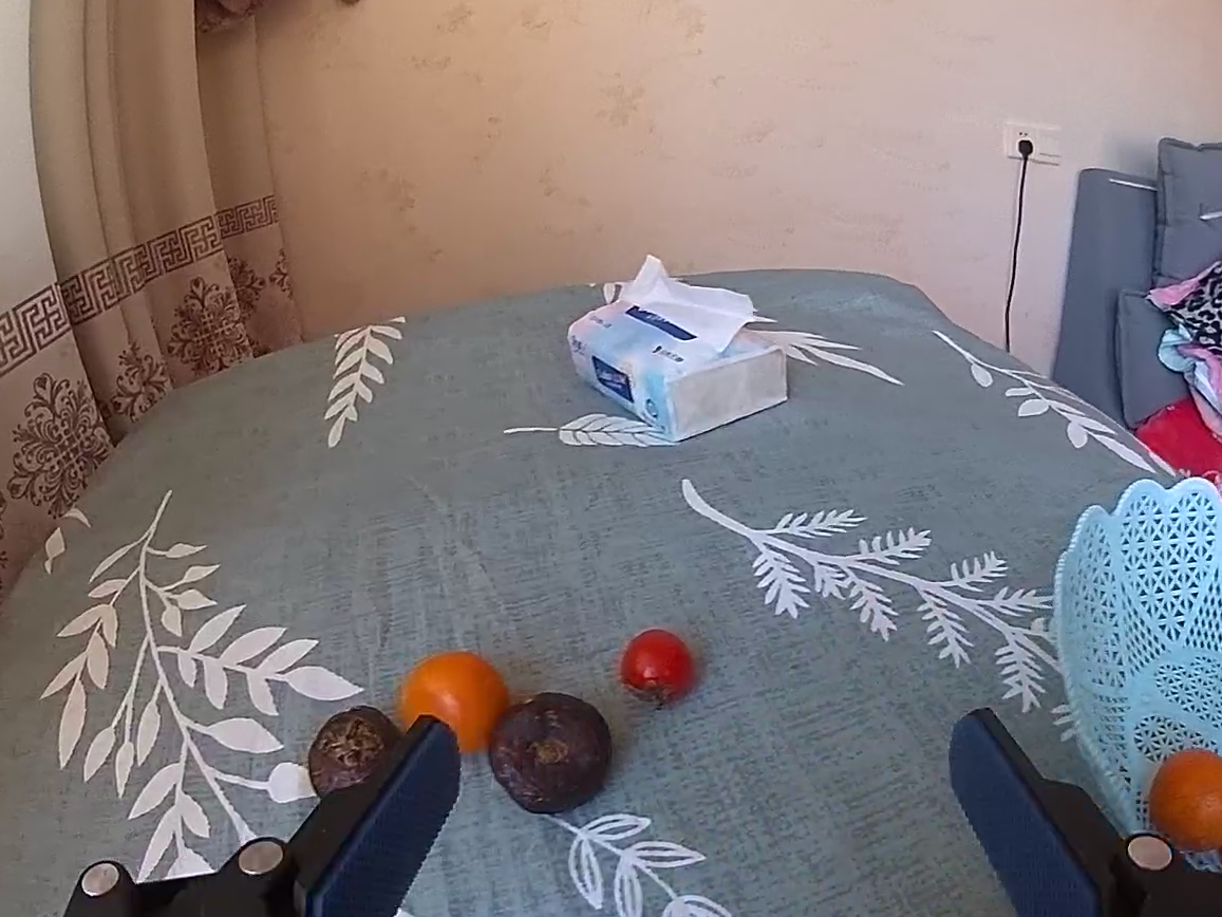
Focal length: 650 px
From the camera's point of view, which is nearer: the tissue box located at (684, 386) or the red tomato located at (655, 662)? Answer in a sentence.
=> Of the tissue box located at (684, 386) and the red tomato located at (655, 662), nearest the camera position is the red tomato.
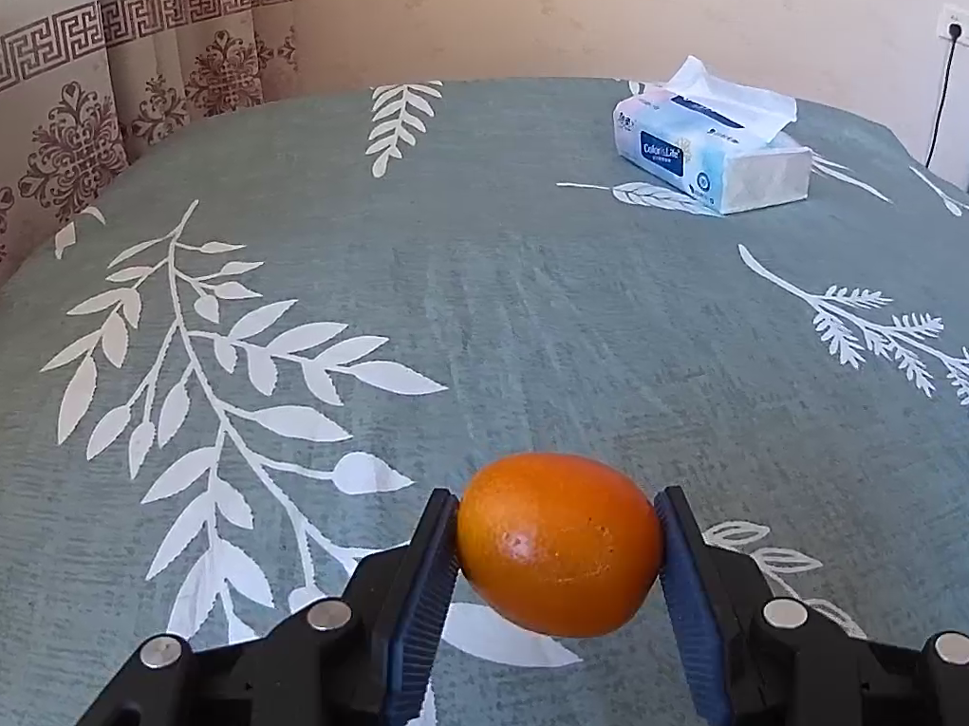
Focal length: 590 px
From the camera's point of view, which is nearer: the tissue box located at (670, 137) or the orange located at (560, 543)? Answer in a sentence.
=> Of the tissue box located at (670, 137) and the orange located at (560, 543), nearest the camera position is the orange.
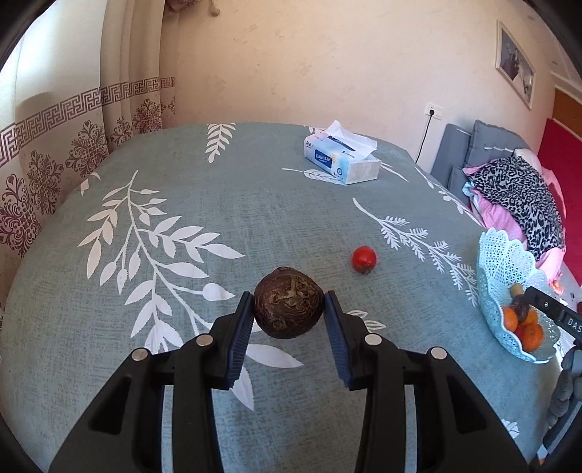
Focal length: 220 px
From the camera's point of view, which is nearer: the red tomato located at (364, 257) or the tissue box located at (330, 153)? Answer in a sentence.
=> Of the red tomato located at (364, 257) and the tissue box located at (330, 153), nearest the camera position is the red tomato.
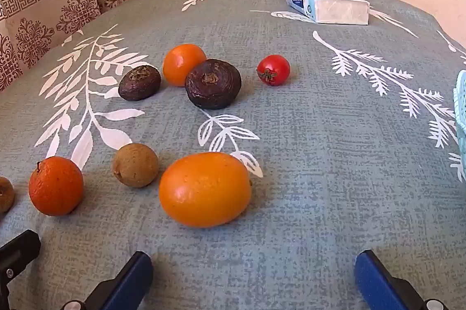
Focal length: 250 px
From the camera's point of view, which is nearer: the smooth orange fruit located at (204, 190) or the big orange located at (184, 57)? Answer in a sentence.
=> Of the smooth orange fruit located at (204, 190) and the big orange located at (184, 57), nearest the camera position is the smooth orange fruit.
